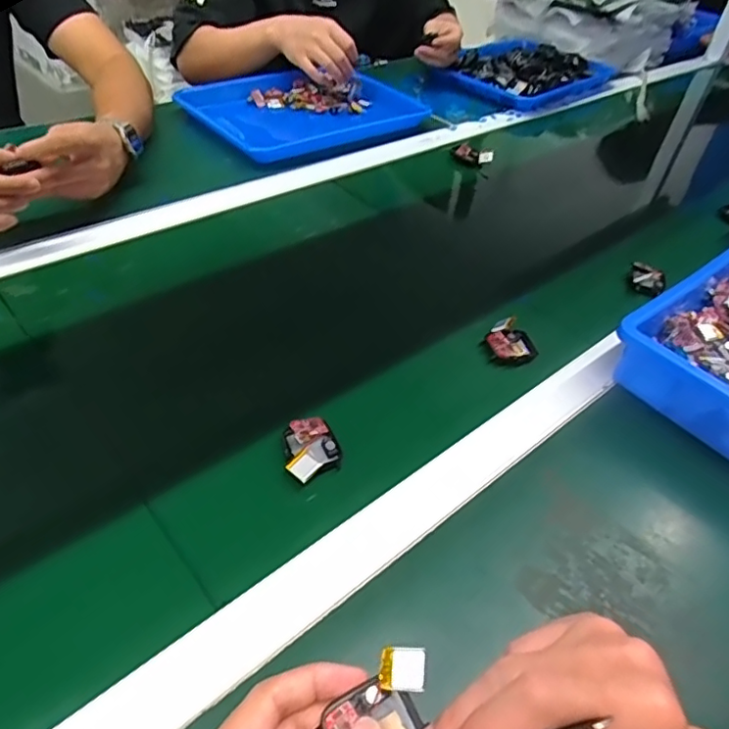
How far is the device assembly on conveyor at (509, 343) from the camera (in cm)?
54.9
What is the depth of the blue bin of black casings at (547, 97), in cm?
111.0
